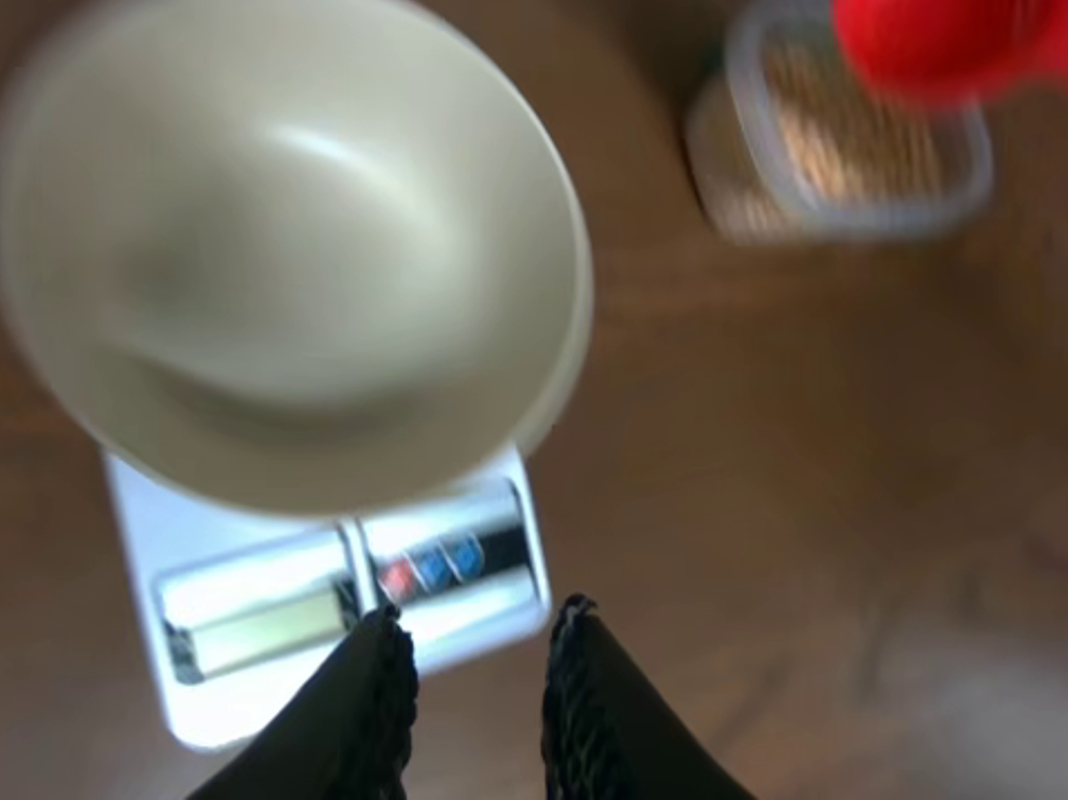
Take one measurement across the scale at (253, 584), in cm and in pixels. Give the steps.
True size ≈ 15.1 cm
Edges: (136, 607), (534, 520)
Size in the image = sqrt((534 - 136)^2 + (607 - 520)^2) = 407 px
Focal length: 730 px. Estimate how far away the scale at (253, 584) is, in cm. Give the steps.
Depth = focal length * true size / size in the image = 730 * 15.1 / 407 = 27.1 cm
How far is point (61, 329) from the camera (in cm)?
19.2
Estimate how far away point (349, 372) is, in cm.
26.7
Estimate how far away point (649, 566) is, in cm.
34.3
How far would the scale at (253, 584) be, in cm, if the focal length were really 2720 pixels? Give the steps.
Depth = focal length * true size / size in the image = 2720 * 15.1 / 407 = 100.9 cm
